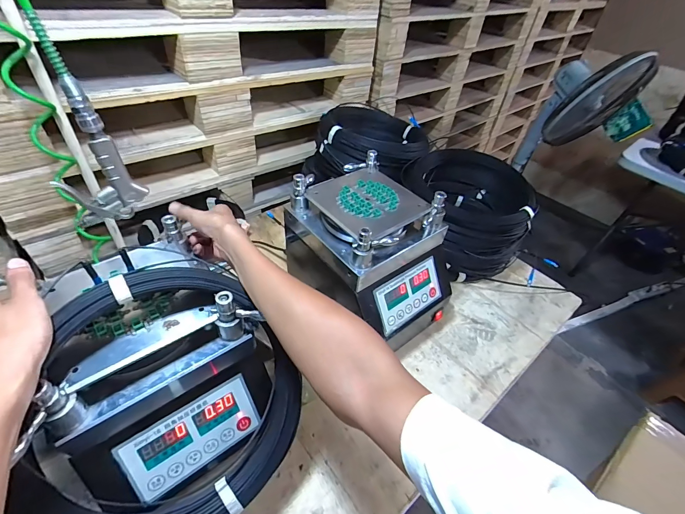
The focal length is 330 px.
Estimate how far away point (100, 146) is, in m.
0.393
